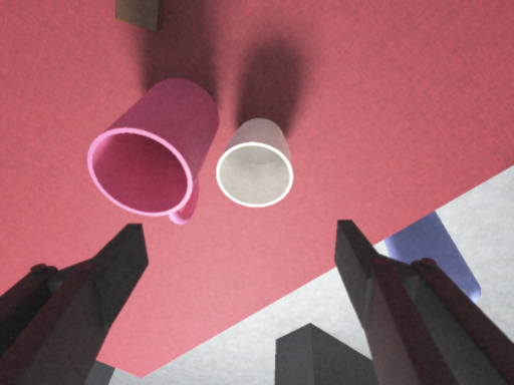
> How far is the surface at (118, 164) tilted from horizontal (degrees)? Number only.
90
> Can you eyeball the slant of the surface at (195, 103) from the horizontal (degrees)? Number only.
90
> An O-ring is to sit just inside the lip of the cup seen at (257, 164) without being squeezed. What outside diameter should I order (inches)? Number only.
2.3
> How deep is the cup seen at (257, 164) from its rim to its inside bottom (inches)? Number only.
2.3
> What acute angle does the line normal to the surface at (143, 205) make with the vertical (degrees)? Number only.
90
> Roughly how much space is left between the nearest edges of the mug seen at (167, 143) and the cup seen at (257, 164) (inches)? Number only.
0.4
